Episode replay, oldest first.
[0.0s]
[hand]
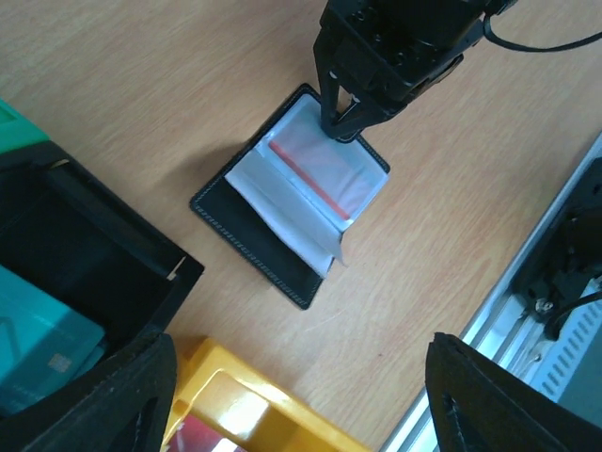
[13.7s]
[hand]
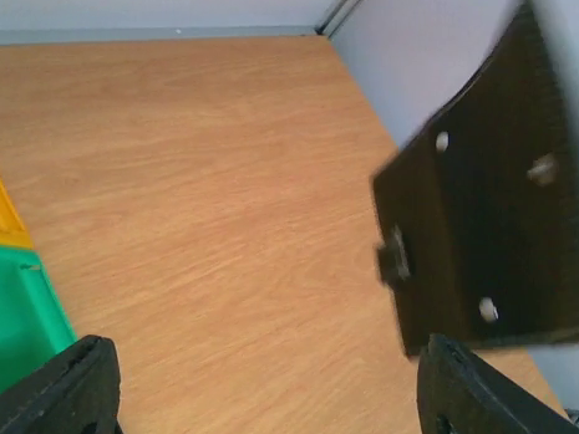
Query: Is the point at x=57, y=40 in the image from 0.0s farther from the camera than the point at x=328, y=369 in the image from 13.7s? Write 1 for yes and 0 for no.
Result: 0
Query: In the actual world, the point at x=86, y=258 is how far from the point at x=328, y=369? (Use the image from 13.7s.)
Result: 27.4 centimetres.
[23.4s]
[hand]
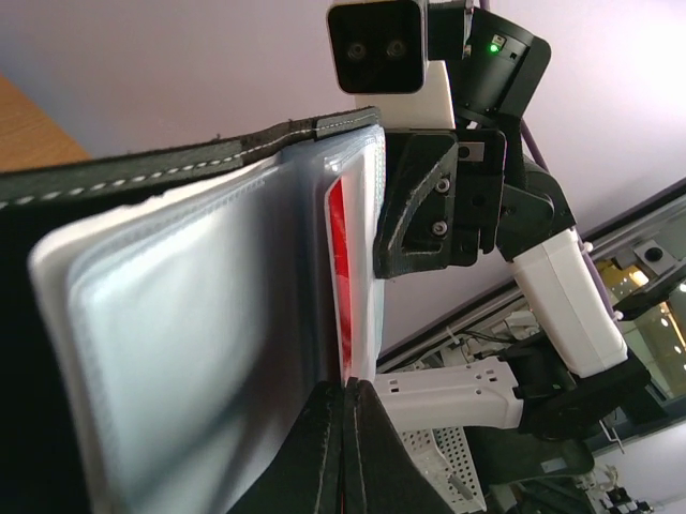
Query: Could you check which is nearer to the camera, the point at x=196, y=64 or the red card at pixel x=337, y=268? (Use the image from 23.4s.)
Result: The red card at pixel x=337, y=268.
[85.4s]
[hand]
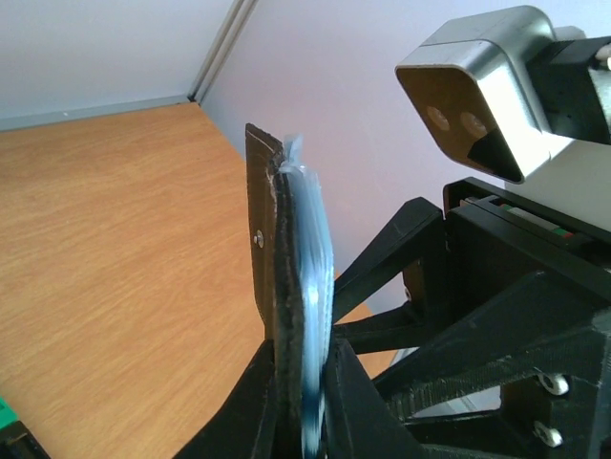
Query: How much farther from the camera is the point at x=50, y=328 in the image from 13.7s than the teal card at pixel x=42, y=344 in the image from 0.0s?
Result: 14.8 centimetres.
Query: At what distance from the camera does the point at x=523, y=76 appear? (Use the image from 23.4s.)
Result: 25.9 centimetres.
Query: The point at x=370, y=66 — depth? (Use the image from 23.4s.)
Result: 18.8 centimetres.
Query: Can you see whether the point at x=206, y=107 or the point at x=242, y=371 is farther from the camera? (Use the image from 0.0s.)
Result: The point at x=206, y=107.
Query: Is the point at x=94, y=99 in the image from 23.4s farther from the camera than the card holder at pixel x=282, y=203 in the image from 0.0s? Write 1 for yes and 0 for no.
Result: 1
